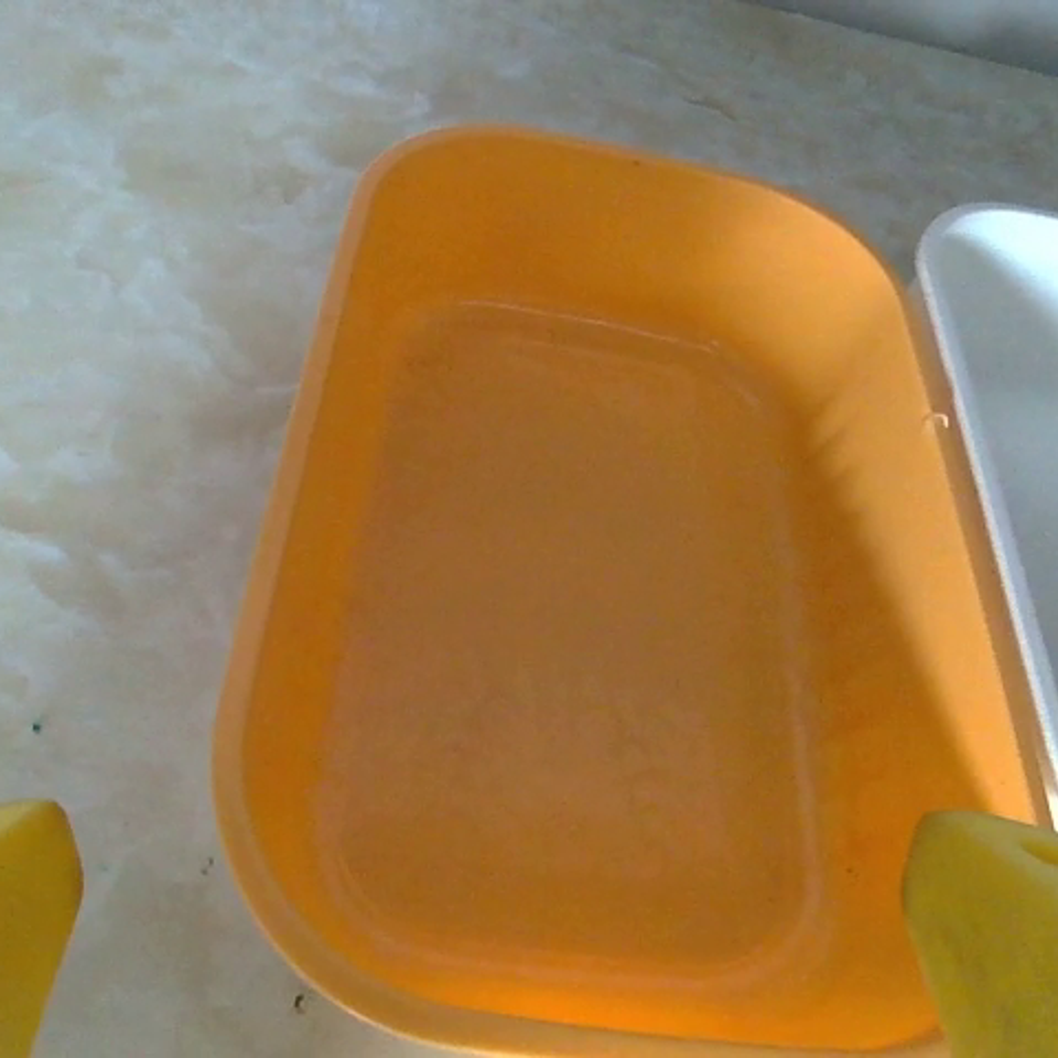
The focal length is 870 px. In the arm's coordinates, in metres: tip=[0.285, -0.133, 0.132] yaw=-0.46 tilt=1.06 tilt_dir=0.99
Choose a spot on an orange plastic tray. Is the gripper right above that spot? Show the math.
Orange plastic tray: at (613, 673)
Where the gripper would land: (371, 981)
Error right in the image ≈ 0.060 m
Error up in the image ≈ 0.079 m
Image right, in the arm's axes = (cos(yaw), sin(yaw)) = (cos(-0.46), sin(-0.46)) = (0.896, -0.444)
Image up, in the arm's axes = (-sin(yaw), cos(yaw)) = (0.444, 0.896)
Move = error right × image right + error up × image up = 0.060 × (0.896, -0.444) + 0.079 × (0.444, 0.896) = (0.089, 0.044) m
Goal = tip + move = (0.285, -0.133) + (0.089, 0.044) = (0.374, -0.089) m
Length of the move = √(0.089² + 0.044²) = 0.099 m
Lined up (within 0.02 m)? 0.099 ≥ 0.02, so no
